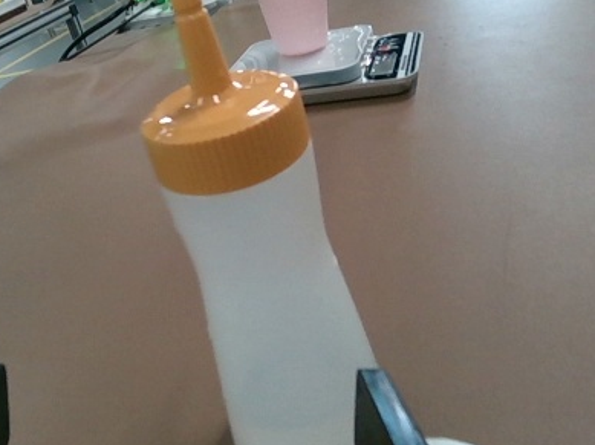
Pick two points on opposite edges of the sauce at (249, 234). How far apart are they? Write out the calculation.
Real size: about 4.7 cm
Edge pixels: (187, 252), (321, 214)
Apparent size = sqrt((321 - 187)^2 + (252 - 214)^2) = 139 px
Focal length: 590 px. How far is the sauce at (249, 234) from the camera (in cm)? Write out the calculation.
Distance = focal length * real size / apparent size = 590 * 4.7 / 139 = 19.9 cm
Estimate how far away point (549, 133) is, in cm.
42.9
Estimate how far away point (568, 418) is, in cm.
23.2
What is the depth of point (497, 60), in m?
0.578
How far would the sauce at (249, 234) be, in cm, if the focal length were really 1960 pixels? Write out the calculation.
Distance = focal length * real size / apparent size = 1960 * 4.7 / 139 = 66.3 cm
